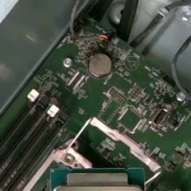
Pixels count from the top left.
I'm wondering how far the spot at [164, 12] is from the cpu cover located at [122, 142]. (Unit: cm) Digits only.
12.6
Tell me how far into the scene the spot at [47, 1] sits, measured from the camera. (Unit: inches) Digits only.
7.8
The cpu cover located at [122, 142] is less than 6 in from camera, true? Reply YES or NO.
NO
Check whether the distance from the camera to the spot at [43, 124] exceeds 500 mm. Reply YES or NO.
NO
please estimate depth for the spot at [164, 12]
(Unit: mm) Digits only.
303
